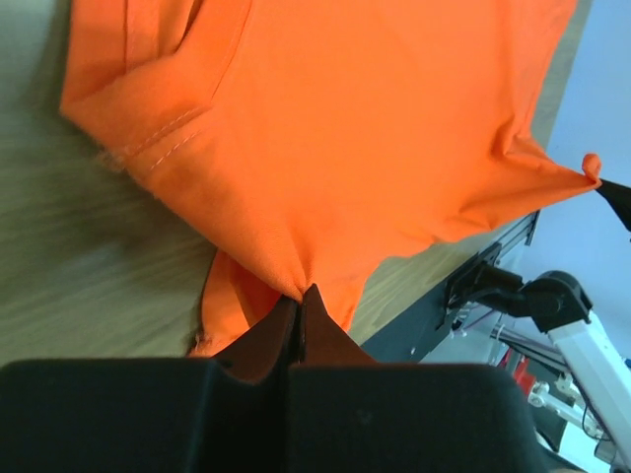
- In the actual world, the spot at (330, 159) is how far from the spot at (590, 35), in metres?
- 0.671 metres
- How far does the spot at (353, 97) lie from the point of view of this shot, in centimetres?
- 23.7 centimetres
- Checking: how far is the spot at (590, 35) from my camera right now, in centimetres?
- 64.3 centimetres
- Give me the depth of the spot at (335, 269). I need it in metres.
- 0.272 metres
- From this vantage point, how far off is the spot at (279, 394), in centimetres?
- 4.4 centimetres
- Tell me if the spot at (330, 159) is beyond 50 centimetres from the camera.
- no
